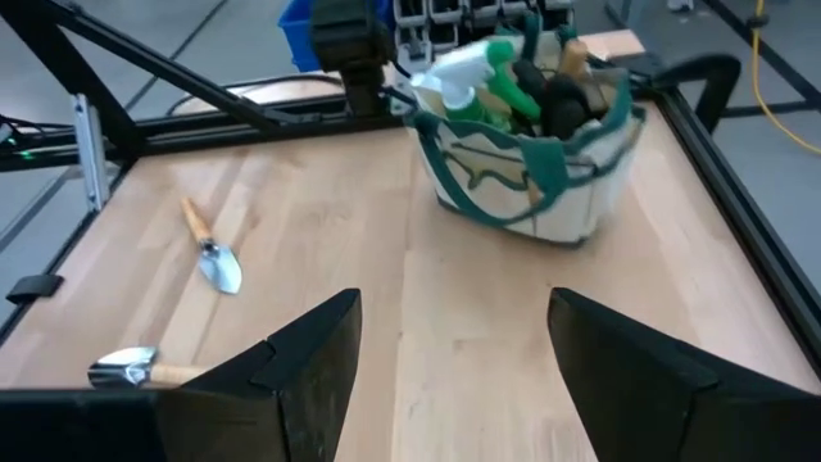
If the trowel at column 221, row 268 were spun around to face directly away from the green spray bottle at column 471, row 68, which side of the picture would it be facing, right or left?
Left.
In a sideways sweep starting at the far left edge of the camera view, does the gripper line up with the wooden handle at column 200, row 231 before or after its current spot?
Before.
Which way, right or left, should the robot turn its wrist to bring the trowel to the middle of the picture?
Left.
Rotate this image 180 degrees: would the wooden handle then appear higher than the green spray bottle at column 471, row 68?
Yes.
Is it accurate to tell a viewer of this photo that the wooden handle sits on the left side of the green spray bottle at column 471, row 68?
Yes.
With y measured upward from the image's bottom edge, is the y of the wooden handle less than the y of the green spray bottle at column 471, row 68?
Yes.
